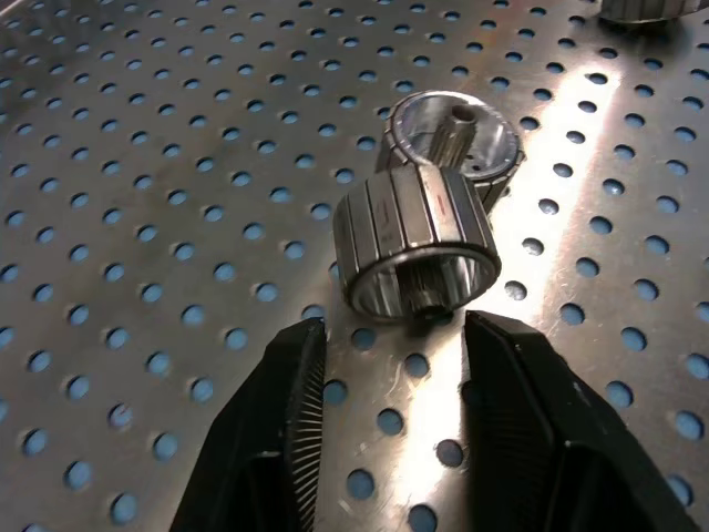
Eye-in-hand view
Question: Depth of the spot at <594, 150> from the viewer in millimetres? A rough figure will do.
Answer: around 142 mm

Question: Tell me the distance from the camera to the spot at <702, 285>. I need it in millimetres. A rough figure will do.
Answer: around 115 mm

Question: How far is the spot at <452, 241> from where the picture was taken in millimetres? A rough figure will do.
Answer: around 85 mm

